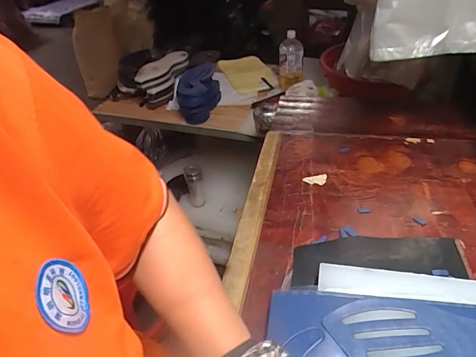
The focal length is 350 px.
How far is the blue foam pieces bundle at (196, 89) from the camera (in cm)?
129.0
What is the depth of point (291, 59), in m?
1.338
